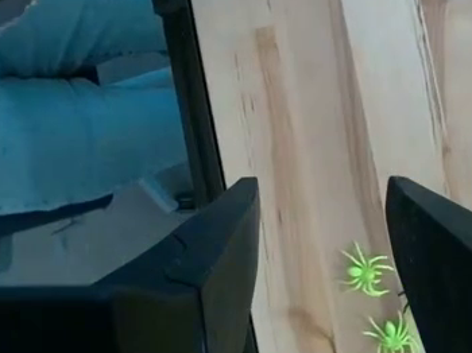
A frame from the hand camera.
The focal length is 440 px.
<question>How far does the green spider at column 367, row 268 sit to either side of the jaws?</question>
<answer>3.7 centimetres to the right</answer>
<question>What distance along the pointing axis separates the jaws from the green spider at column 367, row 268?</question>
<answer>about 11.8 centimetres</answer>
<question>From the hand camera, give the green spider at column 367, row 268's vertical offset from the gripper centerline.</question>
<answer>12.0 centimetres down</answer>
